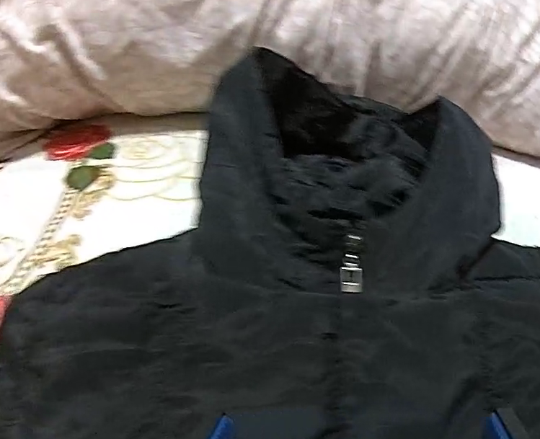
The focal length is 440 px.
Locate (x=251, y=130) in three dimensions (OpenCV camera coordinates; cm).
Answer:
(-1.7, -7.7, 38.1)

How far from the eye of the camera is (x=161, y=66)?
0.497 meters

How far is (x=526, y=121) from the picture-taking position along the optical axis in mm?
502

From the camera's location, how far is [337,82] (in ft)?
1.769

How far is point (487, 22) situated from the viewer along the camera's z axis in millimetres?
475

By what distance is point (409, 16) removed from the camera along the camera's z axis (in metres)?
0.490

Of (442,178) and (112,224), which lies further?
(112,224)

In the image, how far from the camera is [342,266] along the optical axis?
31.7 cm

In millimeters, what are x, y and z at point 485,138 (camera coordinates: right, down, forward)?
(196, -82, 377)

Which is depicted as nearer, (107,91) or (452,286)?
(452,286)

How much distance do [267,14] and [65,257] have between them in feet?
1.122

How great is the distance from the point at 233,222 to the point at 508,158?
0.408 metres

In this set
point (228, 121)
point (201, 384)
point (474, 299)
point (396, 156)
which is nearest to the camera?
point (201, 384)

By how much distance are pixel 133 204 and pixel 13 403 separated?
249 mm

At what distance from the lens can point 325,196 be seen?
1.244ft

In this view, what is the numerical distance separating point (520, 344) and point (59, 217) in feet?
1.398

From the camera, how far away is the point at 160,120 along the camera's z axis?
1.880 feet

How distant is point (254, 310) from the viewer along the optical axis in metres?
0.261

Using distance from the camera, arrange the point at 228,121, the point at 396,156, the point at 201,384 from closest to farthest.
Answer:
the point at 201,384 → the point at 228,121 → the point at 396,156

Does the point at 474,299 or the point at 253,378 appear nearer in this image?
the point at 253,378

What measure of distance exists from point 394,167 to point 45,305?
1.008 ft

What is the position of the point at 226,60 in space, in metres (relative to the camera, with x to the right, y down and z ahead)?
(-0.057, -0.189, 0.507)

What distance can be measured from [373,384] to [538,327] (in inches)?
5.08
